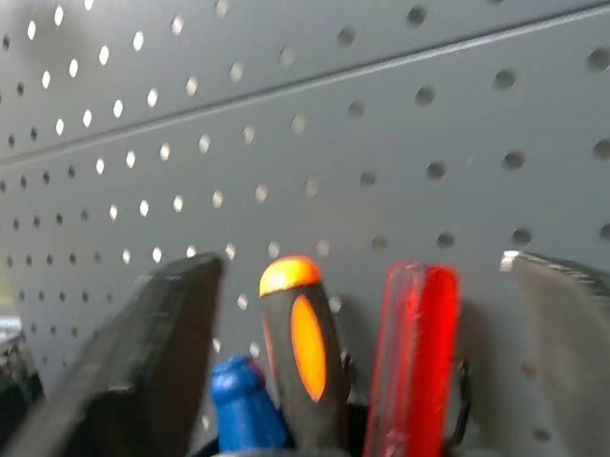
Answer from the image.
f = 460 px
If I drew a straight line from pixel column 37, row 183 to the red screwdriver seen at column 413, row 354, how long would it be in cm? Answer in JSON.
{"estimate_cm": 24.7}
Could you work out the distance between pixel column 572, row 76 and pixel column 118, row 166 in cm? Answer in JSON.
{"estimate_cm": 20.2}
how much farther is pixel column 202, row 48 compared to the red screwdriver seen at column 413, row 354
(Unit: cm) Answer in JSON.
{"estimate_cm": 6.0}
What's farther from the viewpoint: pixel column 118, row 166 or pixel column 572, row 76? Answer in JSON.
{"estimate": "pixel column 118, row 166"}
